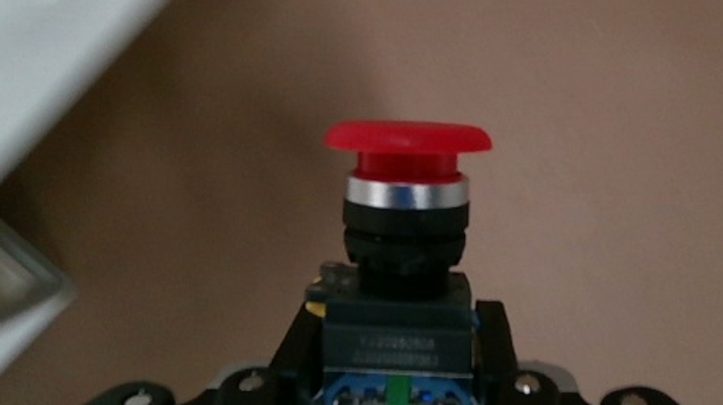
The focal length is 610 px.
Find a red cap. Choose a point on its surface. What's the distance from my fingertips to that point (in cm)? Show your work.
Where the fingertips would meet: pixel (407, 338), depth ≈ 16.4 cm
Red cap: pixel (400, 153), depth ≈ 13.7 cm
Ahead = object depth − fingertip depth = 13.7 − 16.4 = -2.7 cm
Right of the fingertips ≈ 0.0 cm
Down from the fingertips ≈ -5.2 cm
Distance = √(ahead² + right² + down²) = √((-2.7)² + 0.0² + (-5.2)²) = 5.9 cm
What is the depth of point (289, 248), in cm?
35.1
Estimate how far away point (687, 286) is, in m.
0.364
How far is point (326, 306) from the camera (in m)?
0.134
